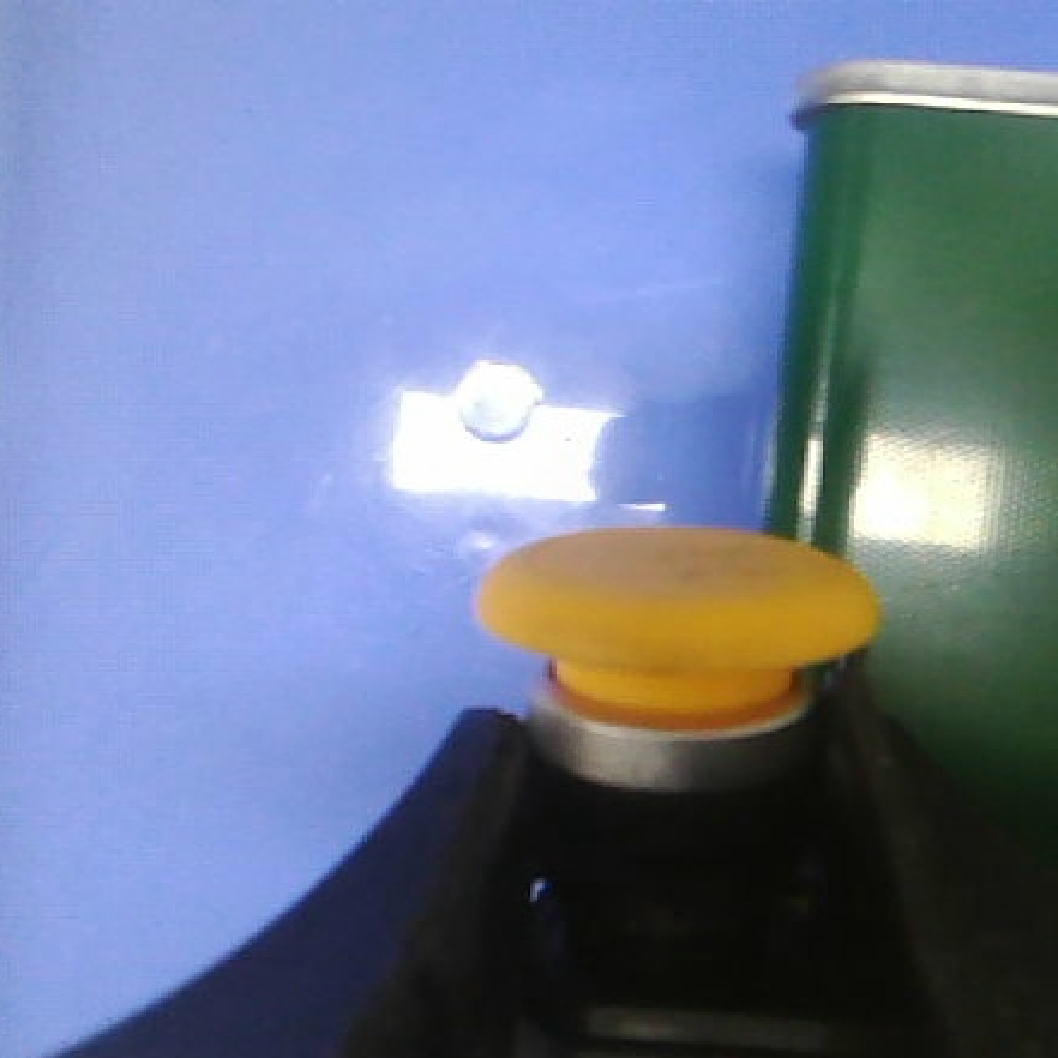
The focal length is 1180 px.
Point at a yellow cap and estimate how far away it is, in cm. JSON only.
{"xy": [665, 624], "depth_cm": 11.0}
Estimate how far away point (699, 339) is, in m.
0.23
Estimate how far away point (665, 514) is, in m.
0.23
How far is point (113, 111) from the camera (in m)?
0.23
